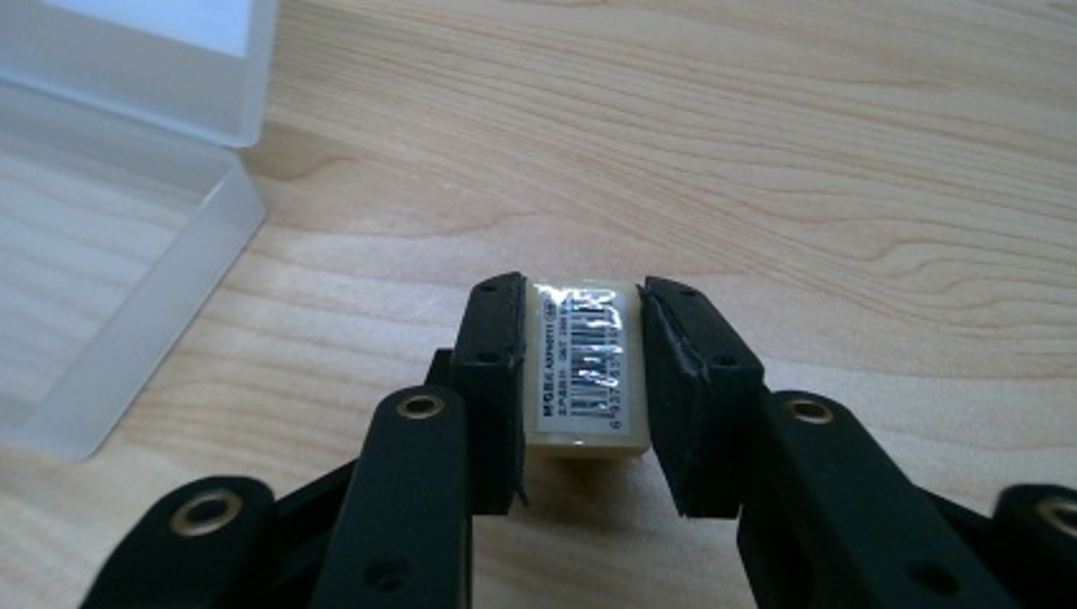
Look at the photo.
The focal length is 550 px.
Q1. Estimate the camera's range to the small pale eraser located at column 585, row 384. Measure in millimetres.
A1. about 87 mm

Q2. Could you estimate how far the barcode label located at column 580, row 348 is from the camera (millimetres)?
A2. about 90 mm

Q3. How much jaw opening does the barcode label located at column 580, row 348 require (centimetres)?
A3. about 1.4 cm

